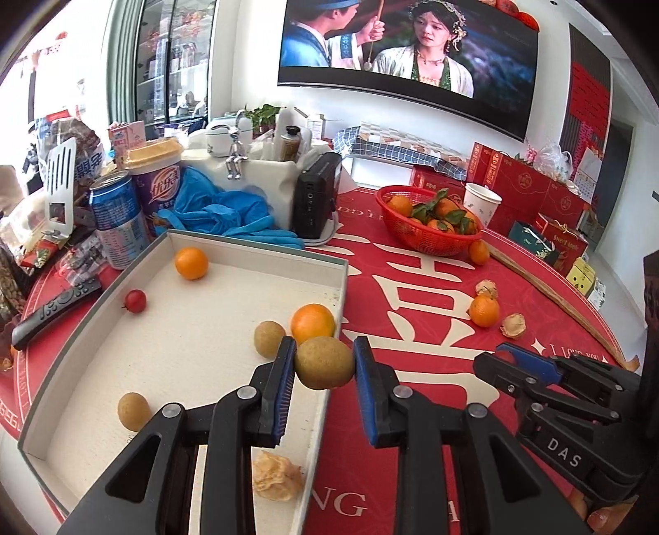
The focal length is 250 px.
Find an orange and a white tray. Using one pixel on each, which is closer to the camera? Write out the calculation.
Orange: pixel (312, 322), depth ≈ 18.0 cm
White tray: pixel (263, 253), depth ≈ 24.2 cm
Compare the depths: 18.0 < 24.2
Closer to the camera: orange
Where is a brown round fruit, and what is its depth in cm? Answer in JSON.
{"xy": [324, 363], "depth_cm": 10.3}
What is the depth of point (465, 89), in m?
1.14
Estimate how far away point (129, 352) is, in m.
0.16
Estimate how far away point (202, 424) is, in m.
0.07
